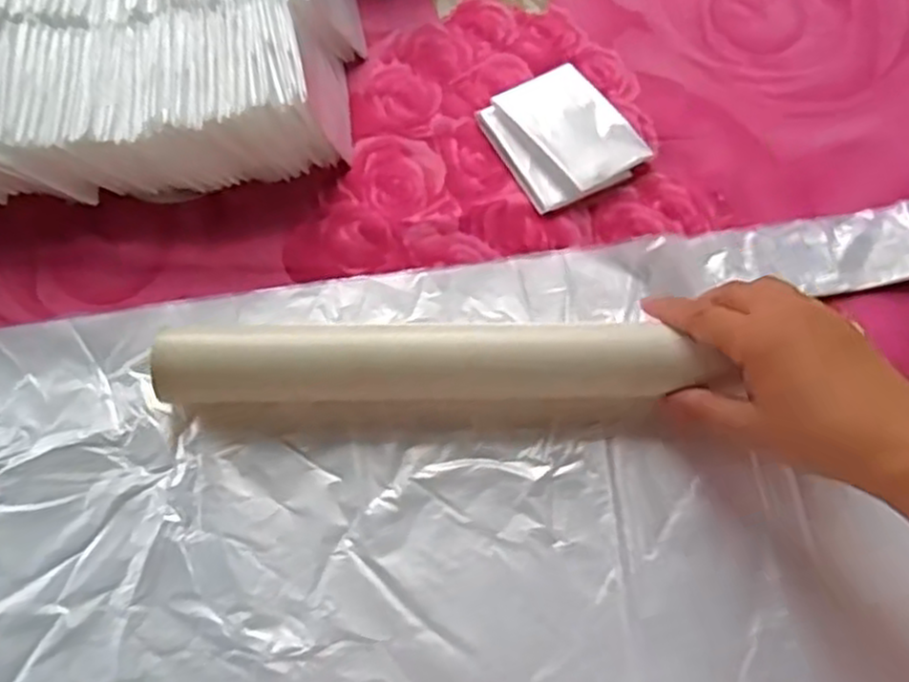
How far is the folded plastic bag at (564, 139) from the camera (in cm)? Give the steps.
Edges: (525, 81), (600, 191)
Actual size ≈ 8.4 cm
Size in pixels = √((600 - 525)² + (191 - 81)²) = 133 px
Focal length ≈ 750 px
Distance = focal length × actual size / size in pixels = 750 × 8.4 / 133 = 47.4 cm
